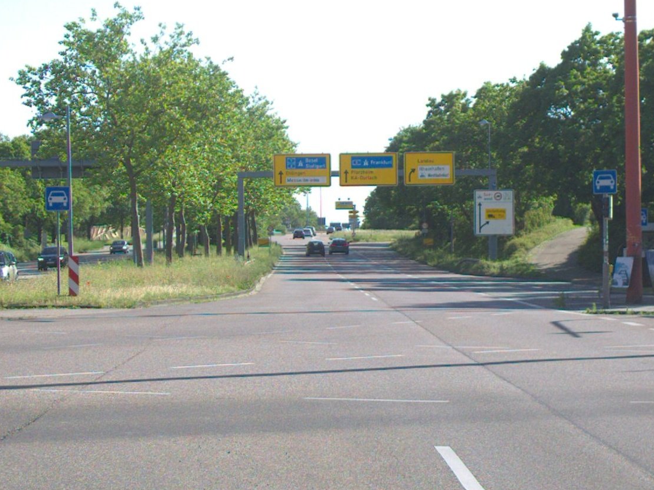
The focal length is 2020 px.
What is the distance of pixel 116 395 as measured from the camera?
20344mm

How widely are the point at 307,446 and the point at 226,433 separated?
1.19 m

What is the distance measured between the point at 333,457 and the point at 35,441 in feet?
8.43

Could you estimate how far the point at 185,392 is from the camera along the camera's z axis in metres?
21.1

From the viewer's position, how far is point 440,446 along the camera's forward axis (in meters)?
15.7

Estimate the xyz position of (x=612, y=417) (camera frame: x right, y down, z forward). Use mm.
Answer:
(2603, 1560, 18461)

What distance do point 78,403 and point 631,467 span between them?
22.8 feet

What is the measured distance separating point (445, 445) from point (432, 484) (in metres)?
2.55

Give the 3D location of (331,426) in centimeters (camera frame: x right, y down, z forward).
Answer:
(4, 154, 1725)

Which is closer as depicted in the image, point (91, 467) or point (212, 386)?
point (91, 467)

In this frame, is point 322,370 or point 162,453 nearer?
point 162,453

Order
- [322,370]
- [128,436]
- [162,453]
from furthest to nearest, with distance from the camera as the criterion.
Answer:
[322,370] → [128,436] → [162,453]

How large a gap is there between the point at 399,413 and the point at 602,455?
3729mm

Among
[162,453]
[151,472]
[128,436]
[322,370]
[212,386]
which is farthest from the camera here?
[322,370]

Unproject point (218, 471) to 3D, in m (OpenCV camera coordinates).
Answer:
(-0.75, 1.55, 13.88)

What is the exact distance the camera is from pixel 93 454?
14.9 metres

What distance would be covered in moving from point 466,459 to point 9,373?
10.5 meters

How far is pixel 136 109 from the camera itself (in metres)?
79.0

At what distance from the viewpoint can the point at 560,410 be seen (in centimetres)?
1930

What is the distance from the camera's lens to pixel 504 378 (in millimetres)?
23491

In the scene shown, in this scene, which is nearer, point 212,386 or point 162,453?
point 162,453

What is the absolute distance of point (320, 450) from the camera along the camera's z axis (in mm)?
15360

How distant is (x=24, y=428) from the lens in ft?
55.6
